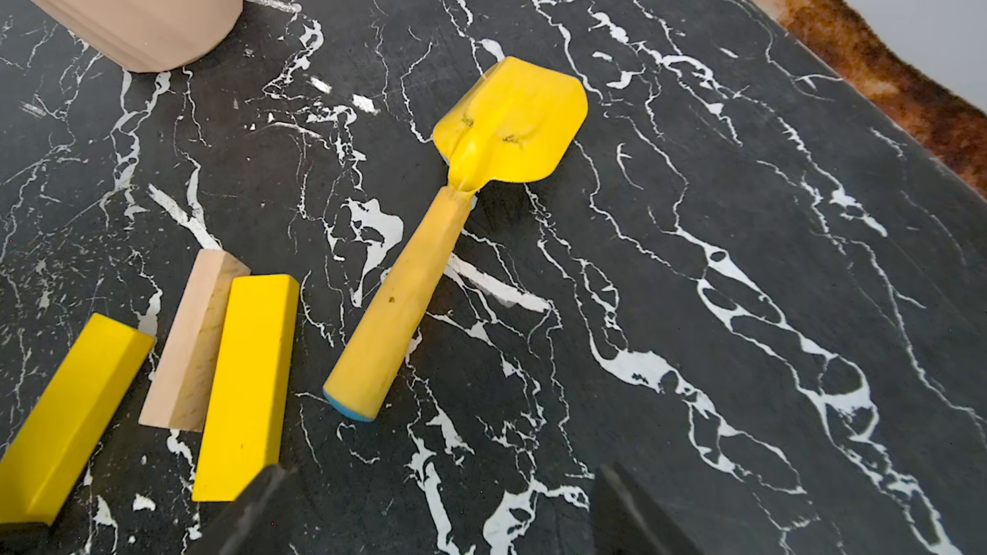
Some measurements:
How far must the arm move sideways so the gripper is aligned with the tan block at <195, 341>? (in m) left 0.113 metres
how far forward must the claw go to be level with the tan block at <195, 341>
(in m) 0.095 metres
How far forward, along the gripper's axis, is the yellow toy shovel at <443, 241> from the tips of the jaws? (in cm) 11.4 centimetres
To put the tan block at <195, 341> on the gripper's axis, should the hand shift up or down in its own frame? down
